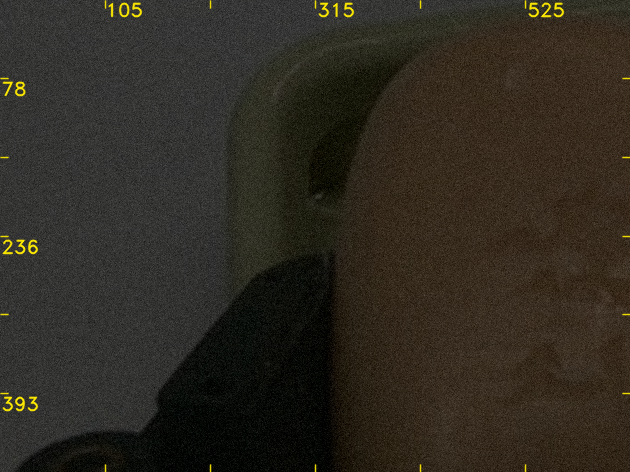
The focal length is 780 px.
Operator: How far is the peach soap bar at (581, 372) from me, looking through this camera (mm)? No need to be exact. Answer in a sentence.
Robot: That's 69 millimeters.
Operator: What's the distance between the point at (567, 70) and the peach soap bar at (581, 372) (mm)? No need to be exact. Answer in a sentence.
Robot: They're about 36 millimeters apart.
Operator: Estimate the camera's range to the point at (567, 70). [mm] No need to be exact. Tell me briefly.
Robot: Around 85 millimeters.
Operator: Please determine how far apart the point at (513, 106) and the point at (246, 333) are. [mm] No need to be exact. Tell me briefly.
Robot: roughly 37 millimeters
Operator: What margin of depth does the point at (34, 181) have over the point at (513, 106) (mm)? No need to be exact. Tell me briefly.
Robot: by 86 millimeters
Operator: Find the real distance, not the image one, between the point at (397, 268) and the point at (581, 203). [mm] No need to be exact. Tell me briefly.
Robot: approx 20 millimeters
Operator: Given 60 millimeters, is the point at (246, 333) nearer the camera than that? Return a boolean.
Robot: false
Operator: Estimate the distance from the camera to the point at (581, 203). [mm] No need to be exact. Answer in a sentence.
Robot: It's 76 millimeters away.
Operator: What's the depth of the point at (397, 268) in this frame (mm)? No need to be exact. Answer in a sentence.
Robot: Its depth is about 80 millimeters.
